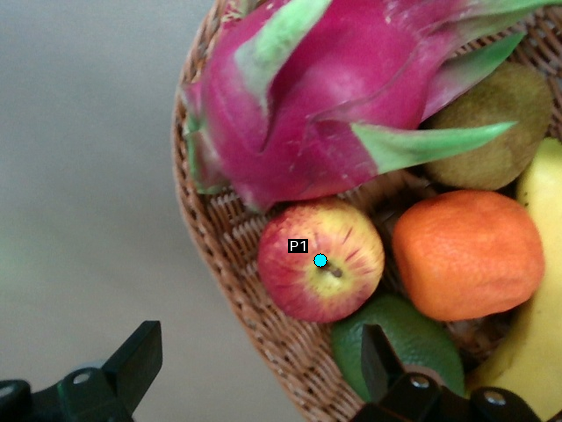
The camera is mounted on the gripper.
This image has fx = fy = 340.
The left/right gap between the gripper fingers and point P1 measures 28 millimeters to the right.
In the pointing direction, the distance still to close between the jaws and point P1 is 9 millimeters.
